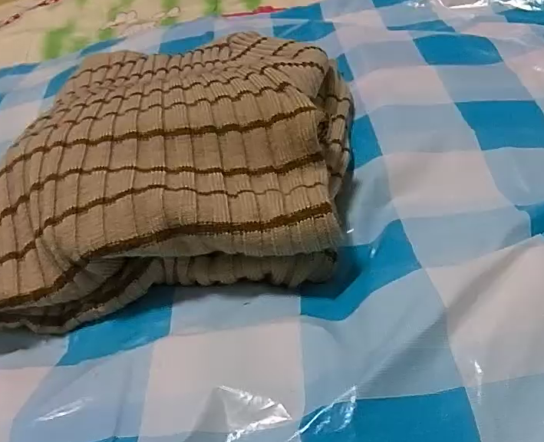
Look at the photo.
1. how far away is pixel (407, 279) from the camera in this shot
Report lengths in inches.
about 8.3 in
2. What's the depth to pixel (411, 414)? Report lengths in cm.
about 16.6 cm
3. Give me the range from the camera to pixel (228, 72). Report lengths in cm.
about 33.6 cm
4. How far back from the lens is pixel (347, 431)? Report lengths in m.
about 0.164 m
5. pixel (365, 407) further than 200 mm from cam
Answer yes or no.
no
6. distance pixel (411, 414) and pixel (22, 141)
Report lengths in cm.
about 25.0 cm
